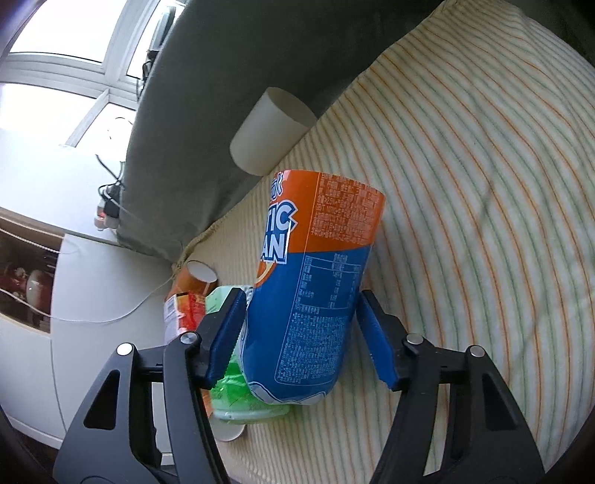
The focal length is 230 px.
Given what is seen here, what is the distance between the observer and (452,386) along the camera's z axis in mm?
60

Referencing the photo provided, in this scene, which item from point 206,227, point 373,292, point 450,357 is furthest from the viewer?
point 206,227

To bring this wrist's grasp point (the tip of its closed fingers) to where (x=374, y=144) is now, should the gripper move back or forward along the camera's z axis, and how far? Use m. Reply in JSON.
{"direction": "forward", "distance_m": 0.026}

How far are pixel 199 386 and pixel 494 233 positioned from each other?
0.143m

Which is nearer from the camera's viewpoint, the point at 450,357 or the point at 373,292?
the point at 450,357

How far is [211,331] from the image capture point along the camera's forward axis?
8.2 cm

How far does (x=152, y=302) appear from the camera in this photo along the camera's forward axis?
1.812 feet

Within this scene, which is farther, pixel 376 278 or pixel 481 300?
pixel 376 278

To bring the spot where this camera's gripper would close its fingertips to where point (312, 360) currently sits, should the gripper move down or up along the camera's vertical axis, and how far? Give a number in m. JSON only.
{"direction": "down", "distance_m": 0.021}

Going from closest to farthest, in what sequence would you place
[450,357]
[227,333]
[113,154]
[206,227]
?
[450,357] → [227,333] → [206,227] → [113,154]

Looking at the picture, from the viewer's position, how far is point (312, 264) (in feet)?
0.311

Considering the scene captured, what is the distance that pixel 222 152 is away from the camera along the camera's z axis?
0.986ft

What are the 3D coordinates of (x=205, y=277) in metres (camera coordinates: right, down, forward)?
(-0.136, 0.060, 0.314)

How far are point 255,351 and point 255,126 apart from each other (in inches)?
8.64

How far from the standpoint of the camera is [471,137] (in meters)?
0.097

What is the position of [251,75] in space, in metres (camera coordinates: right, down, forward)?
(-0.053, -0.182, 0.209)

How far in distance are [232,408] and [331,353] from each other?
100 mm

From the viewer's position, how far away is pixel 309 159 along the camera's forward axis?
0.701 feet

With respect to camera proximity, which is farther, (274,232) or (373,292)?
(373,292)

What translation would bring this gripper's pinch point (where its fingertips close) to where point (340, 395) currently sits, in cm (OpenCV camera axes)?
(2.8, 7.4, 0.1)

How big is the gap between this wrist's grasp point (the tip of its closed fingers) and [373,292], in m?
0.046

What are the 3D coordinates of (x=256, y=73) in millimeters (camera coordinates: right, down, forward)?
(-48, -183, 207)

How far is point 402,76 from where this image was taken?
13.5cm

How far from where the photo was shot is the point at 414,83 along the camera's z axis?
128mm

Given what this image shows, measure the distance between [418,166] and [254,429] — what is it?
0.973ft

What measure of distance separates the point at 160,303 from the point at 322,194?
0.668m

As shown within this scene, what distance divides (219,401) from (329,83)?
0.333 meters
